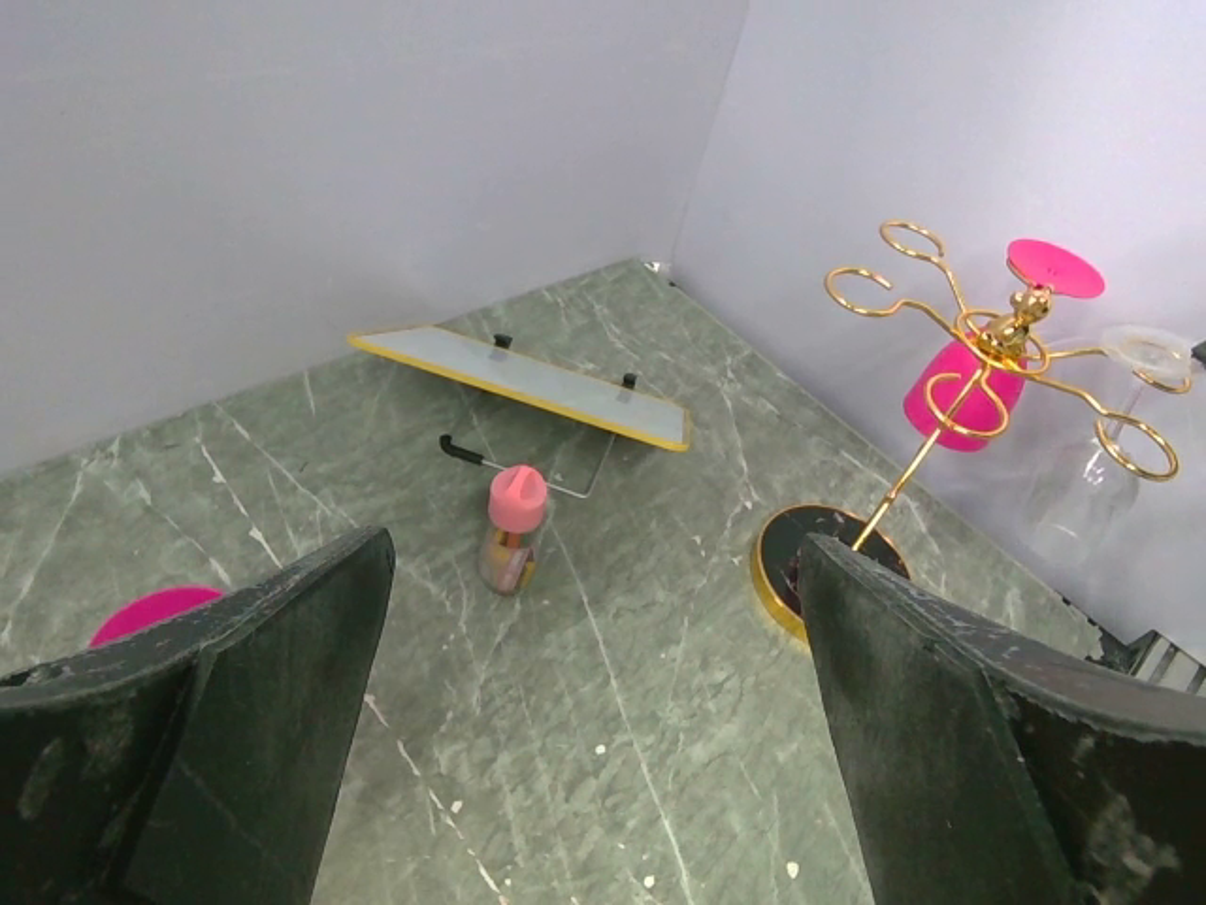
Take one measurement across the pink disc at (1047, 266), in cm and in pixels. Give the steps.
Physical span ≈ 7.4 cm
Endpoints: (1009, 251), (1103, 288)
Span in pixels = sqrt((1103 - 1009)^2 + (288 - 251)^2) = 101 px
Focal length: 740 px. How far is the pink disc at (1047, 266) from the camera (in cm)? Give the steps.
Distance from the camera = focal length * physical span / span in pixels = 740 * 7.4 / 101 = 54.2 cm
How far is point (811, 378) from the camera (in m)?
0.927
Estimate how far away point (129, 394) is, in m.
0.639
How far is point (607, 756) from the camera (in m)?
0.550
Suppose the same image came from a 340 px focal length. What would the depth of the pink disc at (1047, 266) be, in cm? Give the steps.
Distance from the camera = focal length * physical span / span in pixels = 340 * 7.4 / 101 = 24.9 cm
